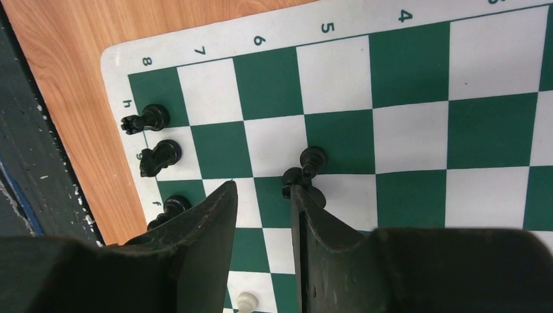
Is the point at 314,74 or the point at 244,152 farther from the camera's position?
the point at 244,152

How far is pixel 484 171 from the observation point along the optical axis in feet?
0.477

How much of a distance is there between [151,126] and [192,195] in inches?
2.16

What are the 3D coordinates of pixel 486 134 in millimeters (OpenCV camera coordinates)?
(108, -10, 140)

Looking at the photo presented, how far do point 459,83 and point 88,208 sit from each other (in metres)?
0.274

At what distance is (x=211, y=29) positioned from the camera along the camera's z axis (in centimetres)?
15.8

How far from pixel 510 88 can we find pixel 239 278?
7.94 inches

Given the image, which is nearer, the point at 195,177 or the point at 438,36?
the point at 438,36

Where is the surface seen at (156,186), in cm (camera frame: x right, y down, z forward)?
(-8.5, 2.3, 20.2)

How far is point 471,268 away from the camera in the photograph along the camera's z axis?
31mm

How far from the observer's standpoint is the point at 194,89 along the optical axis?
17.2cm

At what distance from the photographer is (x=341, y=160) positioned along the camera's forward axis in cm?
16.2

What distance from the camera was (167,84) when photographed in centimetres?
17.5

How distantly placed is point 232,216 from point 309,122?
0.068m

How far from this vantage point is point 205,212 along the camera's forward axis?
101mm

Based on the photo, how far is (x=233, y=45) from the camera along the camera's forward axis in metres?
0.158

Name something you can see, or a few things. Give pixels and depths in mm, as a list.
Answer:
- board (404, 65): 139 mm

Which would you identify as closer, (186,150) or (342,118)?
(342,118)
